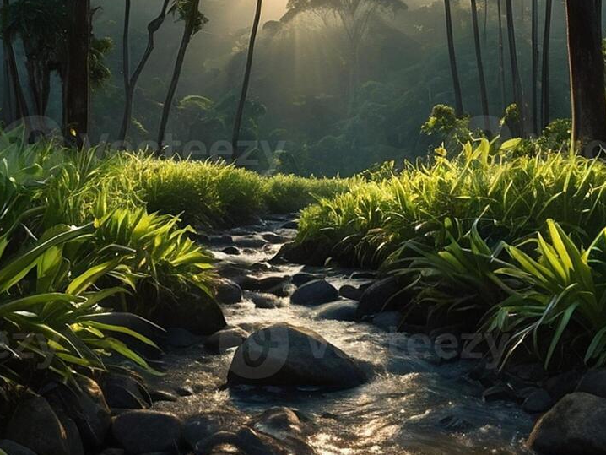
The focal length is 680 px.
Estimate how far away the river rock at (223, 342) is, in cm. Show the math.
Endpoints: (205, 348), (246, 331)
True size ≈ 27.1 cm
Size in the image = sqrt((246 - 205)^2 + (348 - 331)^2) = 44 px
Distance from the camera = focal length * true size / size in the image = 680 * 27.1 / 44 = 418.8 cm
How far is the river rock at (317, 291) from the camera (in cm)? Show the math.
Endpoints: (289, 302), (337, 289)
True size ≈ 40.6 cm
Size in the image = sqrt((337 - 289)^2 + (302 - 289)^2) = 50 px
Distance from the camera = focal length * true size / size in the image = 680 * 40.6 / 50 = 552.2 cm
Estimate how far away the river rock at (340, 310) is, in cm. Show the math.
Endpoints: (315, 313), (360, 314)
True size ≈ 33.6 cm
Size in the image = sqrt((360 - 315)^2 + (314 - 313)^2) = 45 px
Distance from the camera = focal length * true size / size in the image = 680 * 33.6 / 45 = 507.7 cm
